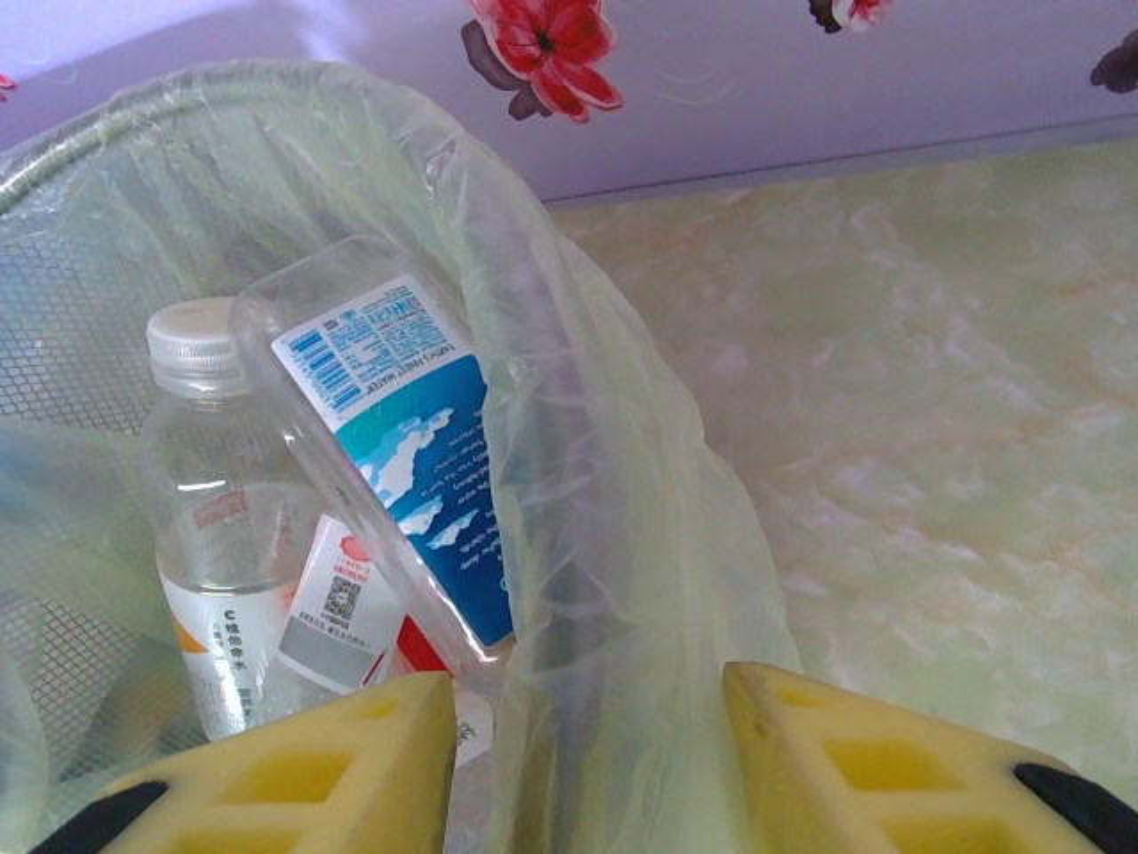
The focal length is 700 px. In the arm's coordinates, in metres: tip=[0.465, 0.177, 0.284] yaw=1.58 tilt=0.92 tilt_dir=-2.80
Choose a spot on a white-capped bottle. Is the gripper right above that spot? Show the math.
White-capped bottle: at (232, 499)
Where the gripper would land: (587, 699)
Error right in the picture: about -0.154 m
Error up in the picture: about 0.070 m
Picture right, in the arm's axes = (cos(yaw), sin(yaw)) = (cos(1.58), sin(1.58)) = (-0.009, 1.000)
Picture up, in the arm's axes = (-sin(yaw), cos(yaw)) = (-1.000, -0.009)
Move = error right * picture right + error up * picture up = -0.154 * (-0.009, 1.000) + 0.070 * (-1.000, -0.009) = (-0.069, -0.155) m
Goal = tip + move = (0.465, 0.177) + (-0.069, -0.155) = (0.396, 0.022) m
Length of the move = sqrt((-0.069)^2 + (-0.155)^2) = 0.170 m
Lined up (within 0.02 m)? 0.170 >= 0.02, so no
